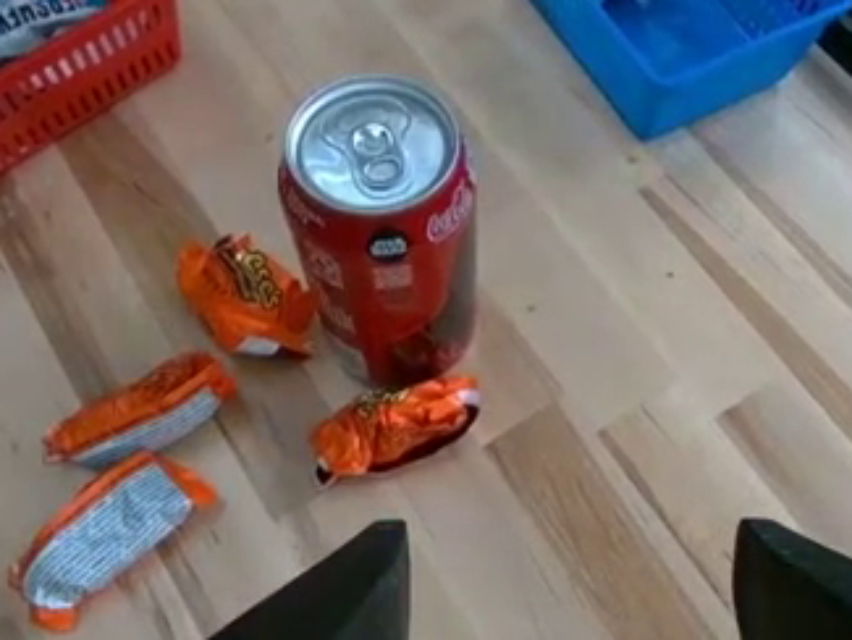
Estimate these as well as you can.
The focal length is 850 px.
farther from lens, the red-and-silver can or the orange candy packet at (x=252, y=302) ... the orange candy packet
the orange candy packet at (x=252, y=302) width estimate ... 4.0cm
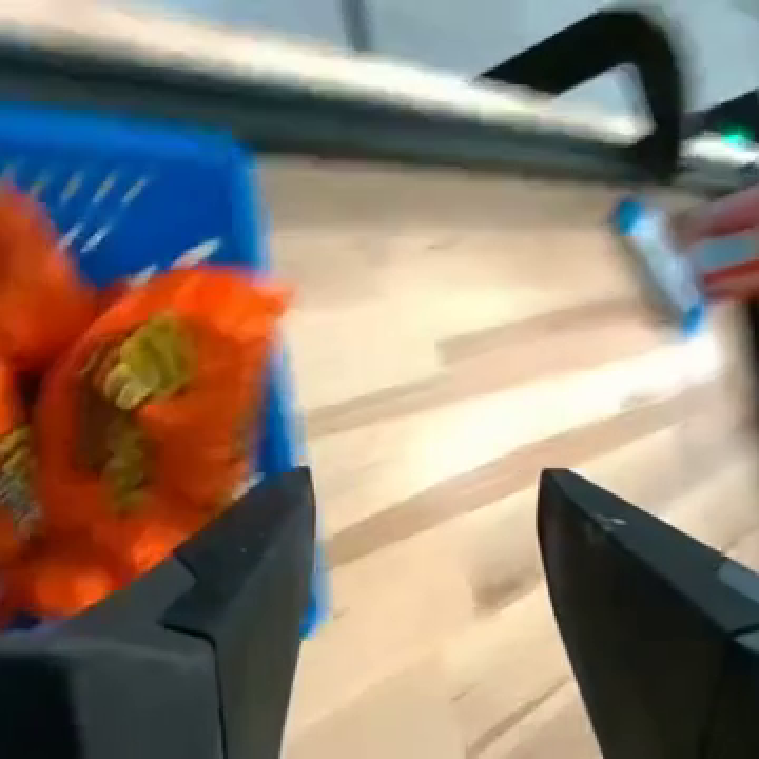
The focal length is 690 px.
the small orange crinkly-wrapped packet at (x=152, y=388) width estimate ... 4.4cm
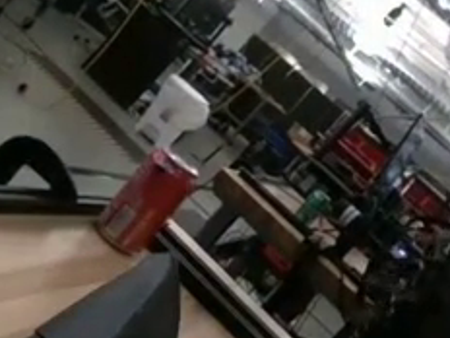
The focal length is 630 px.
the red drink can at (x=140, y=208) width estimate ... 6.0cm
